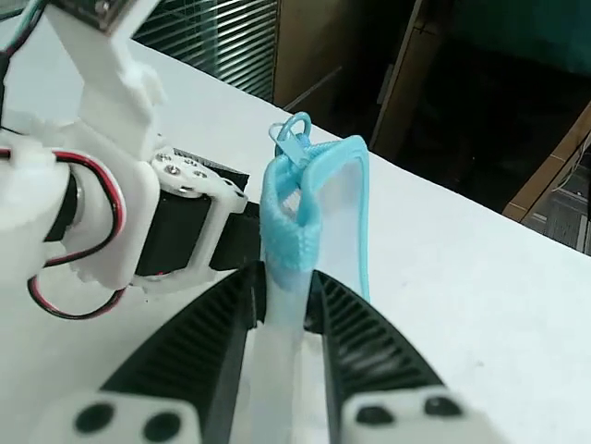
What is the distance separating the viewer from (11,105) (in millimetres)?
492

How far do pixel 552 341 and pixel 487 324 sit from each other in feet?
0.19

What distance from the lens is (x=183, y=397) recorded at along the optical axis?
8.5 cm

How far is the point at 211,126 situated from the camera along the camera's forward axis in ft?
1.70

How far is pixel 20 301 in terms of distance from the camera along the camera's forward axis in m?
0.32

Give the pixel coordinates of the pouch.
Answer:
[323,213]

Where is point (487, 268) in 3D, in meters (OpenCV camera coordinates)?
(0.181, 0.046, 0.415)

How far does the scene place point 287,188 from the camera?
0.15 meters

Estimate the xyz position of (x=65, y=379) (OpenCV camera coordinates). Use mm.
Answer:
(-162, 107, 283)

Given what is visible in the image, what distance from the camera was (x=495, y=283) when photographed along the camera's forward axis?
0.40 meters

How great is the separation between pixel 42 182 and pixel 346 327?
119 mm

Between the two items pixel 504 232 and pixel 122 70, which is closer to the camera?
pixel 122 70

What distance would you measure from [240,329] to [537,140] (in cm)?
114.6

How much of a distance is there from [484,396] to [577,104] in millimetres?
895

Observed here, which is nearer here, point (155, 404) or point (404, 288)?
point (155, 404)

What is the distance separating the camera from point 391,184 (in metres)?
0.49

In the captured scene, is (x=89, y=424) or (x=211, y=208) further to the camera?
(x=211, y=208)

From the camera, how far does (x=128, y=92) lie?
152 millimetres
